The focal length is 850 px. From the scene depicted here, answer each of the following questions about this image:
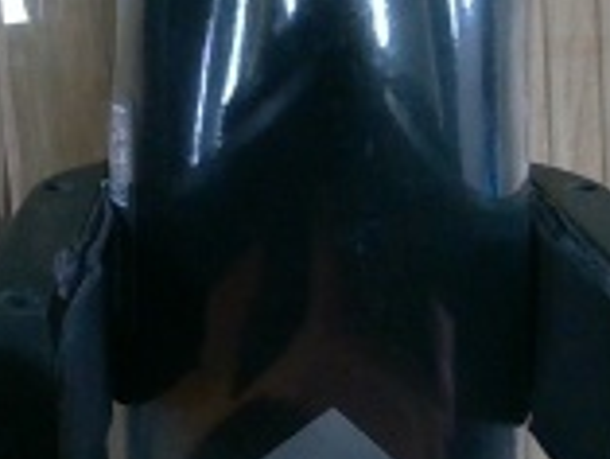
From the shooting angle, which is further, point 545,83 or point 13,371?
point 545,83

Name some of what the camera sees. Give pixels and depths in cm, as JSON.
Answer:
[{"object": "glossy dark bottle", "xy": [320, 5], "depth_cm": 7.8}]

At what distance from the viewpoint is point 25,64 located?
143 mm

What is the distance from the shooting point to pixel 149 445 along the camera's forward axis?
0.09 m

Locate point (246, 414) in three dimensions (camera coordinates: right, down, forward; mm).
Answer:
(-6, 18, 85)

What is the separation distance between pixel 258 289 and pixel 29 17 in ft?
0.28

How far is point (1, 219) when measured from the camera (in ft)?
0.48

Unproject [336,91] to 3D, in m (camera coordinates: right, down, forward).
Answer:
(0.003, -0.013, 0.080)

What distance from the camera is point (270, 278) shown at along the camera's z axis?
0.271 feet

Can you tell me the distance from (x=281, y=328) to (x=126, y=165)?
0.02 meters

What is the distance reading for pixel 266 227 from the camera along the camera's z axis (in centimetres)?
8.2

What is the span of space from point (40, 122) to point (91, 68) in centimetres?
1.3

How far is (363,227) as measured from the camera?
82 mm

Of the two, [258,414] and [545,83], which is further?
[545,83]

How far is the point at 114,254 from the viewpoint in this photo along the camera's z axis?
0.283ft

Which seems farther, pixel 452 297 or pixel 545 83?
pixel 545 83

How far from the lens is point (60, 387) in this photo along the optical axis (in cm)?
7.2
